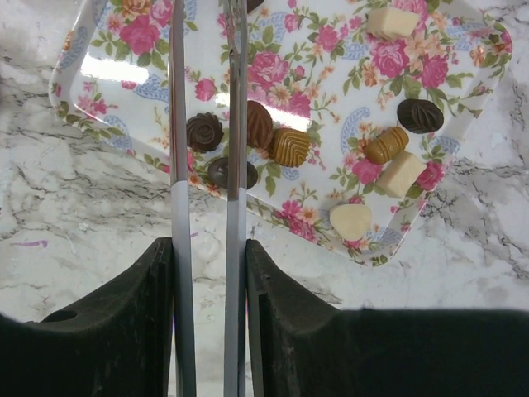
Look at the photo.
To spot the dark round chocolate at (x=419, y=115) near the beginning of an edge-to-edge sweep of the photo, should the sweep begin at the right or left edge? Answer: right
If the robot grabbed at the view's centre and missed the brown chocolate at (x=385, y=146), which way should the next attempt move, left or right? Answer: right
